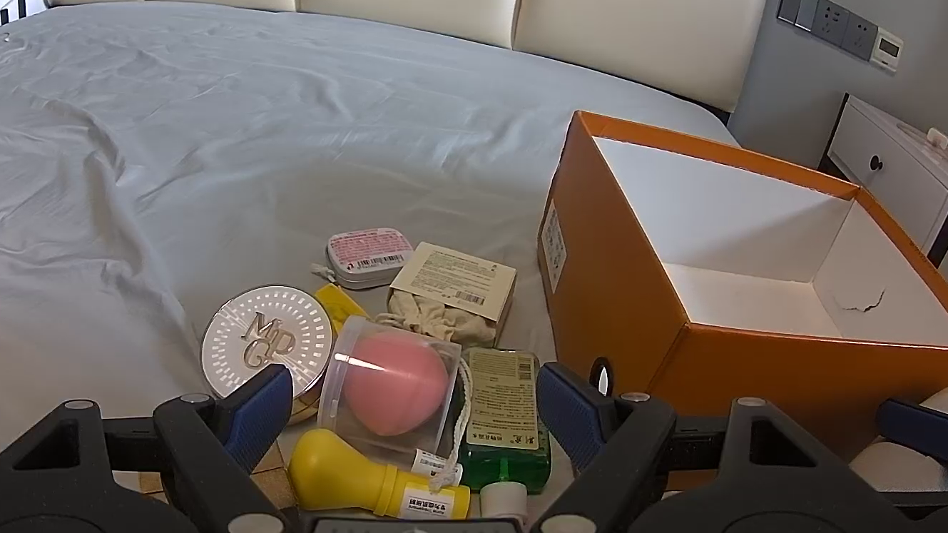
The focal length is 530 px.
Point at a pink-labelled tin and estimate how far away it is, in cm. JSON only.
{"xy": [368, 254], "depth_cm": 36.7}
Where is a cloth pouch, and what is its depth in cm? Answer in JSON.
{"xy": [436, 318], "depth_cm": 30.4}
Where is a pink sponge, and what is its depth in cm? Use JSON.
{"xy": [391, 391], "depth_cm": 24.3}
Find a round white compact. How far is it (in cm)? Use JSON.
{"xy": [267, 341], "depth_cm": 26.6}
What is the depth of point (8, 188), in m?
0.409
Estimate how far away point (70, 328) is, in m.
0.286
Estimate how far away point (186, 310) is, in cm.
31.9
